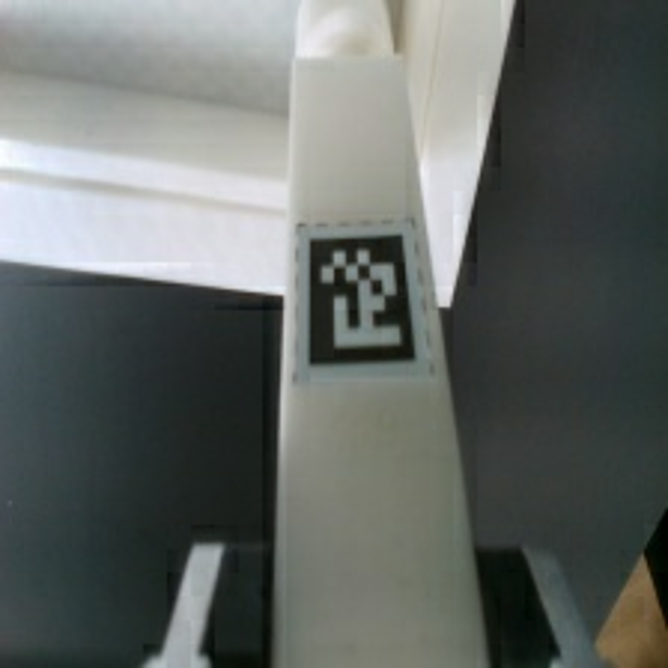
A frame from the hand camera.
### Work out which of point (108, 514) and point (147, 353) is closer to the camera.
point (147, 353)

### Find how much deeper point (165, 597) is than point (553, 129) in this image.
131 millimetres

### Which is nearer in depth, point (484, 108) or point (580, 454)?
point (484, 108)

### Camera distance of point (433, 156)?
159 millimetres

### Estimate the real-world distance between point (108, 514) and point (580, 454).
272 millimetres

